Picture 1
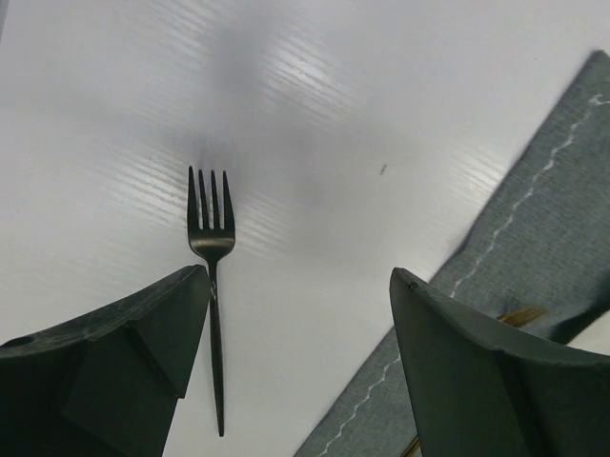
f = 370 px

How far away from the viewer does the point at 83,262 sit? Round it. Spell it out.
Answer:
twenty-one centimetres
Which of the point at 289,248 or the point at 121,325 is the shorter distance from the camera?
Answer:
the point at 121,325
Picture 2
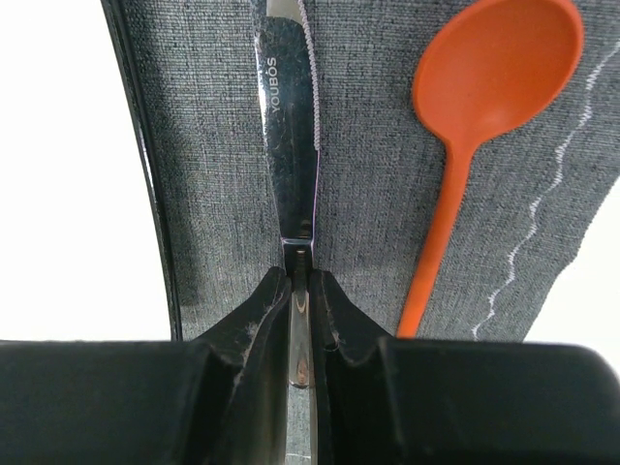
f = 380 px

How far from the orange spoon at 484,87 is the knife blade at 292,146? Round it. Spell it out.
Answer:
six centimetres
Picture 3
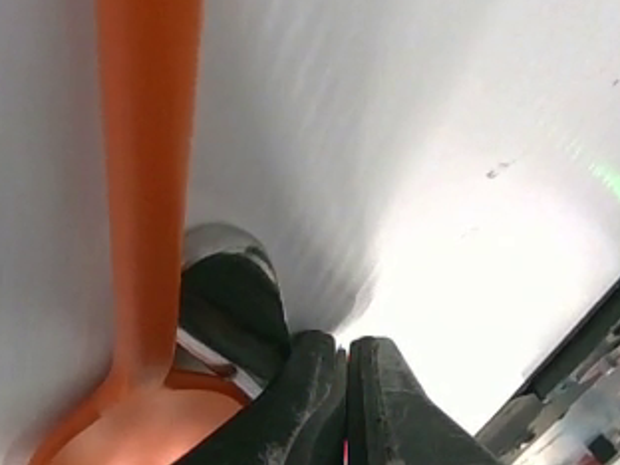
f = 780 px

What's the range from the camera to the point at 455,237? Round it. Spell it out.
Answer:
fifteen centimetres
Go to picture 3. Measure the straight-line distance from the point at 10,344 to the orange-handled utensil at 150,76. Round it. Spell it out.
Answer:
four centimetres
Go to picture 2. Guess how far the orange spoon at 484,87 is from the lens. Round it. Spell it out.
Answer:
ten centimetres
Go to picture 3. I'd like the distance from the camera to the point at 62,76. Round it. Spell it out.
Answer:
seven centimetres
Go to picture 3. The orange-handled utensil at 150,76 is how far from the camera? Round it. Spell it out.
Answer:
seven centimetres
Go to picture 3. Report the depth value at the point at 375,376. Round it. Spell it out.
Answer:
eleven centimetres
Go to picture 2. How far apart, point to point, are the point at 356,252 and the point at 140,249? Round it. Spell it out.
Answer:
eight centimetres
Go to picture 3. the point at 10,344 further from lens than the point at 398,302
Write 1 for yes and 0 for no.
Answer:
0
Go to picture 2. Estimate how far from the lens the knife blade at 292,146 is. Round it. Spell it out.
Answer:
twelve centimetres
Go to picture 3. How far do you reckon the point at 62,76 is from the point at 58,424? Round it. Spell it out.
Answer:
six centimetres
